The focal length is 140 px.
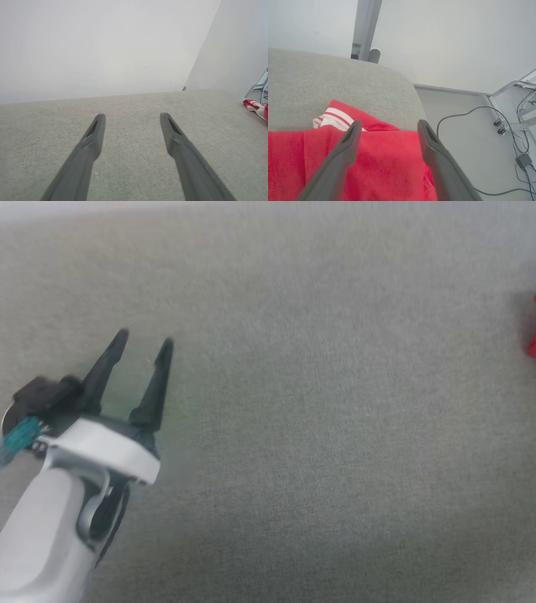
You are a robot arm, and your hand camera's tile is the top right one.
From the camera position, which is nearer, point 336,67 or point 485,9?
point 336,67

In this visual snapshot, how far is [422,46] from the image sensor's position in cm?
58.9

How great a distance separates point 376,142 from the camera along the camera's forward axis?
18.5 centimetres

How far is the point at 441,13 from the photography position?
1.625 ft

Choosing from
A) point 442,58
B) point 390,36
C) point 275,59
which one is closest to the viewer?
point 275,59

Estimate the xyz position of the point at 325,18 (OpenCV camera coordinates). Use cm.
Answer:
(-20.7, -22.4, 34.6)

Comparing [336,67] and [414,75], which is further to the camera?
[414,75]

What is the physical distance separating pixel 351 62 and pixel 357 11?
0.18 m

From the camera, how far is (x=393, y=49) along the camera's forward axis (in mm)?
559

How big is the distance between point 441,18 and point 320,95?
0.49 metres

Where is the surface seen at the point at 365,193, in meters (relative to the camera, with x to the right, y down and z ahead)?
(-0.040, 0.103, 0.148)

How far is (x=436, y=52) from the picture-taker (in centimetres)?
63.8

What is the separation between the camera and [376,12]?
0.41 metres

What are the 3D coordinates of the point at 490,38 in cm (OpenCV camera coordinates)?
(39.4, -27.9, 64.9)

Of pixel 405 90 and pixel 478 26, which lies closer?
pixel 405 90

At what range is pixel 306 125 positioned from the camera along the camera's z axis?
192 mm

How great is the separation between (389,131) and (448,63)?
0.62 metres

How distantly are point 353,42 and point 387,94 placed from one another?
0.27 metres

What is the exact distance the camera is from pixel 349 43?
0.43 m

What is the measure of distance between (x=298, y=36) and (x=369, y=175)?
0.42 m

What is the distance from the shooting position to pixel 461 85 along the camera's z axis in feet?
2.98

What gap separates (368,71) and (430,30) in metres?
0.34

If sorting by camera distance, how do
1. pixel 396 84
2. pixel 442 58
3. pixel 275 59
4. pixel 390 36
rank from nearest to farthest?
1. pixel 275 59
2. pixel 396 84
3. pixel 390 36
4. pixel 442 58
